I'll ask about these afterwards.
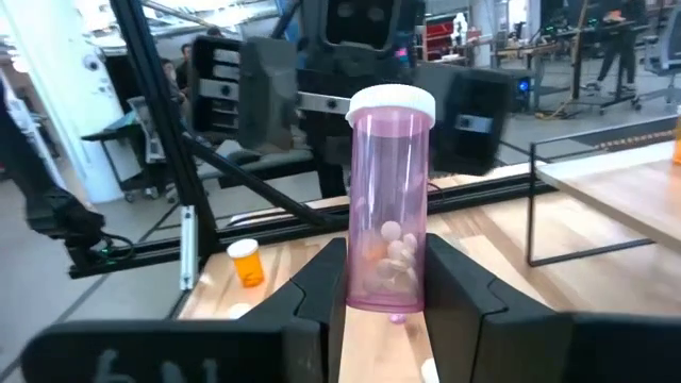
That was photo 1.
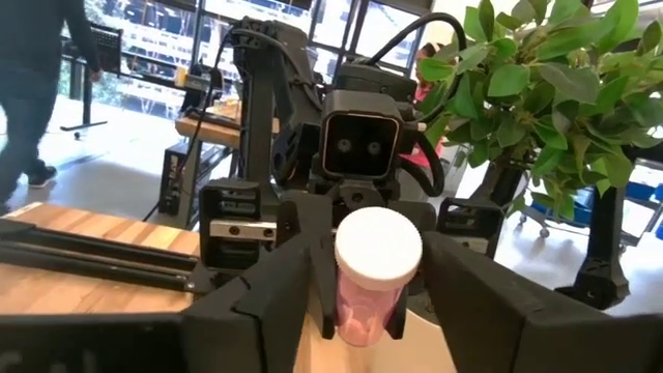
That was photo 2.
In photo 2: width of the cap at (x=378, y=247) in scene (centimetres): 2.5
